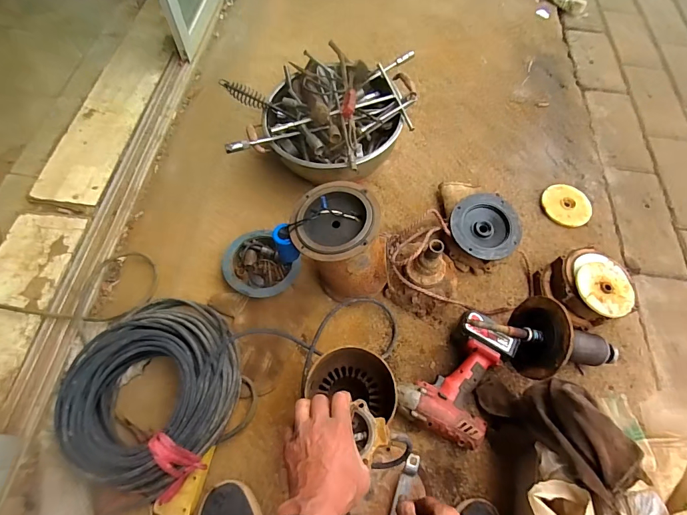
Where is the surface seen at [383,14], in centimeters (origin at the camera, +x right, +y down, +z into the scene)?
(13.0, -79.5, 124.6)

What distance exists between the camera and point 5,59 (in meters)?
1.162

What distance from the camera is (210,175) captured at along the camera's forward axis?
0.926 m

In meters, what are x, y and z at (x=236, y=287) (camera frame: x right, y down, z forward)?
(-0.212, 0.059, 0.756)

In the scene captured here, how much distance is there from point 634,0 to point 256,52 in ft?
4.862

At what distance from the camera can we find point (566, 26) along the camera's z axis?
1346 millimetres

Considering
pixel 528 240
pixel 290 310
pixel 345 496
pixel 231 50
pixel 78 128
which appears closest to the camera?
pixel 345 496

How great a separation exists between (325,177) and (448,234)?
29.5 cm

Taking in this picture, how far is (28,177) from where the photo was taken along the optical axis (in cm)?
98.9

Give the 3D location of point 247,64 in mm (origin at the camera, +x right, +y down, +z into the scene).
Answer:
(-278, -562, 1106)

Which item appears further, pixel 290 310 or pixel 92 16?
pixel 92 16

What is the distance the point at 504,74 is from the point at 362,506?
1.211 metres

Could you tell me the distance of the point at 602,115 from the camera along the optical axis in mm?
1136

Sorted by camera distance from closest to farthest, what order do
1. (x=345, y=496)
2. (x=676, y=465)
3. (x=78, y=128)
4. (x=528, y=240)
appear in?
(x=345, y=496) → (x=676, y=465) → (x=528, y=240) → (x=78, y=128)

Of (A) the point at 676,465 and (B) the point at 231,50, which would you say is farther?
(B) the point at 231,50

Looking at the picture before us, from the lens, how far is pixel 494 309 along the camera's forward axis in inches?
31.90

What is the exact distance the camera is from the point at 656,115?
3.855 ft

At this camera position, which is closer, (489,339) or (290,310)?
(489,339)

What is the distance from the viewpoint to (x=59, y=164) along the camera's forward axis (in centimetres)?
100.5

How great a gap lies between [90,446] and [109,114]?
35.62 inches

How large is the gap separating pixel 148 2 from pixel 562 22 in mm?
1449

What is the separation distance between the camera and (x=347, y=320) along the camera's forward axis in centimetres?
77.5

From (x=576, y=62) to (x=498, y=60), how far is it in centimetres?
27.1
